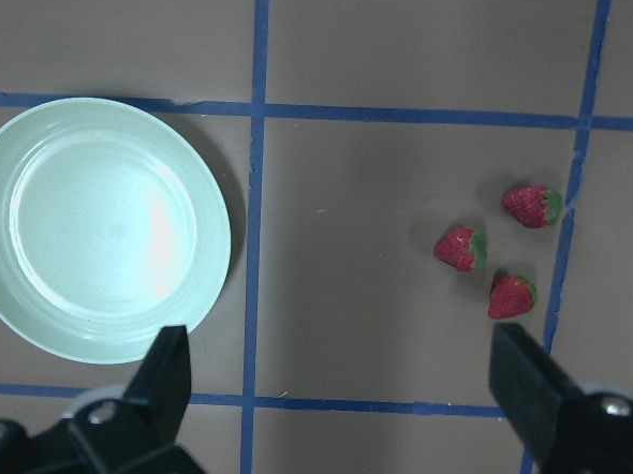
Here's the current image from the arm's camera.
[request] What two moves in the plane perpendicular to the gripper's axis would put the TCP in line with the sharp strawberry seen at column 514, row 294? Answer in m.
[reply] Right by 0.138 m / down by 0.061 m.
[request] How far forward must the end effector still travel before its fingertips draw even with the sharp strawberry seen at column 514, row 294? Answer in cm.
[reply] 20.1 cm.
